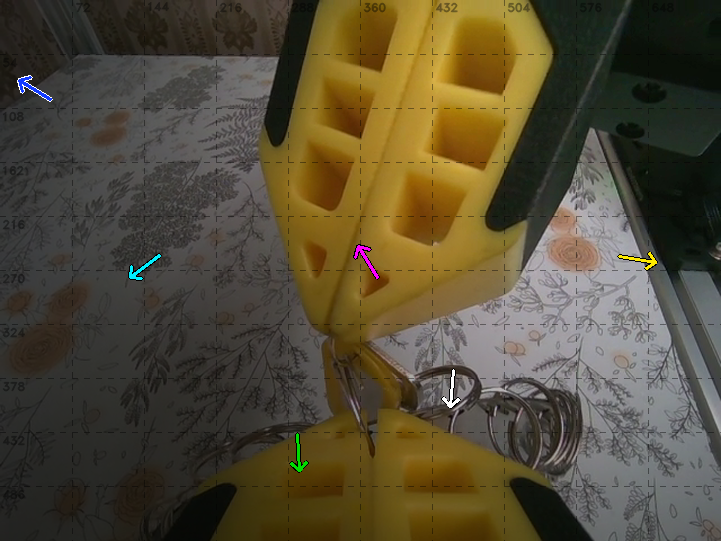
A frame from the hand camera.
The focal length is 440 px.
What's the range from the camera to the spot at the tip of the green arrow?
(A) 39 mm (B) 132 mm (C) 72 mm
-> (C) 72 mm
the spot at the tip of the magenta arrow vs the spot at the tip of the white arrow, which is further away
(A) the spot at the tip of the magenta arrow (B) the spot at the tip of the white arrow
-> (B) the spot at the tip of the white arrow
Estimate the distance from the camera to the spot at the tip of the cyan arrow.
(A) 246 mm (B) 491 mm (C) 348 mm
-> (C) 348 mm
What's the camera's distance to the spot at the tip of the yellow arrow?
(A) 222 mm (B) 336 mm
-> (B) 336 mm
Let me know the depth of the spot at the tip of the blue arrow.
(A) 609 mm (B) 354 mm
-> (A) 609 mm
